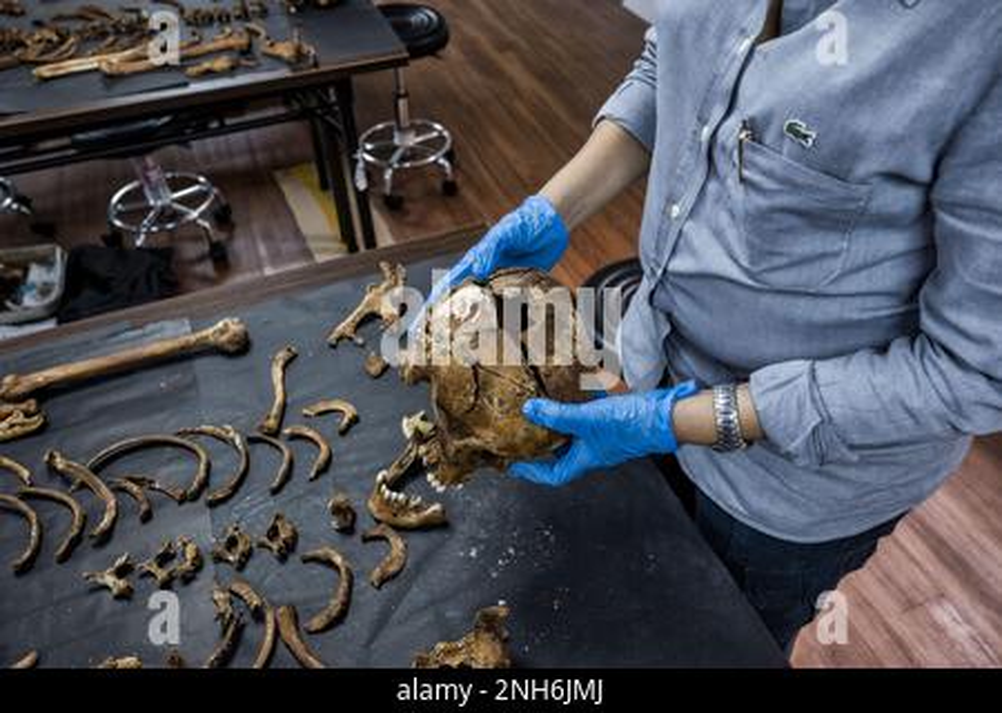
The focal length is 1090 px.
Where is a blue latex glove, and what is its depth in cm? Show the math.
Pixel: (604, 433)
Opposite edges: (508, 471), (695, 391)
Apparent span = sqrt((695 - 508)^2 + (471 - 391)^2) = 203 px
Actual span ≈ 18.6 cm
Distance from the camera = focal length * actual span / apparent span = 1090 * 18.6 / 203 = 99.9 cm
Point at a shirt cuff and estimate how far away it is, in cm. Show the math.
Pixel: (798, 415)
Opposite edges: (764, 368), (829, 462)
Apparent span = sqrt((829 - 764)^2 + (462 - 368)^2) = 114 px
Actual span ≈ 9.3 cm
Distance from the camera = focal length * actual span / apparent span = 1090 * 9.3 / 114 = 88.9 cm
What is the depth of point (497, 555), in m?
1.060
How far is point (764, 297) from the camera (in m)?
0.919
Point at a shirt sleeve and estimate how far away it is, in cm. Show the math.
Pixel: (637, 96)
Opposite edges: (631, 134), (651, 27)
Apparent span = sqrt((651 - 631)^2 + (134 - 27)^2) = 109 px
Actual span ≈ 11.1 cm
Distance from the camera = focal length * actual span / apparent span = 1090 * 11.1 / 109 = 111.0 cm
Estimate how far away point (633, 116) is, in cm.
111.6
